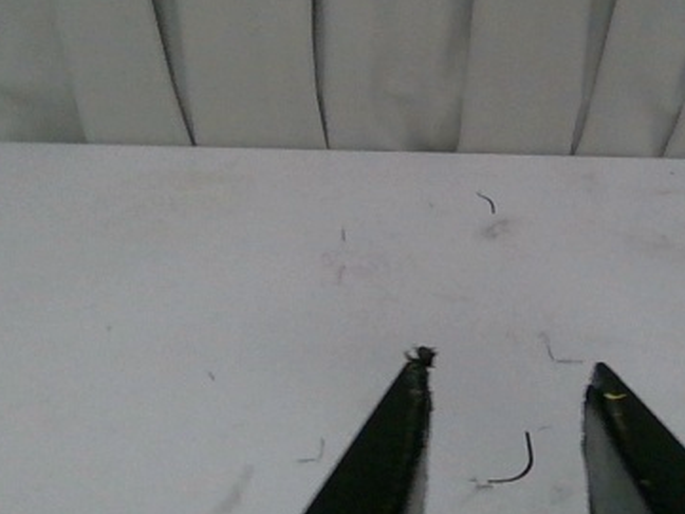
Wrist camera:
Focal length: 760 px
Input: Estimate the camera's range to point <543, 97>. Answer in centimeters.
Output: 63.3 centimeters
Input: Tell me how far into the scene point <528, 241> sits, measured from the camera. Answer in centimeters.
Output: 57.3 centimeters
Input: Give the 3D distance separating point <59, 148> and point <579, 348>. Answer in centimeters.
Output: 49.4 centimeters
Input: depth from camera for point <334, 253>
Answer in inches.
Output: 22.3 inches
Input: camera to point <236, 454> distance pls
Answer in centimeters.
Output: 42.0 centimeters
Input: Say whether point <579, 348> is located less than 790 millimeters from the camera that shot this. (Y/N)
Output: Y
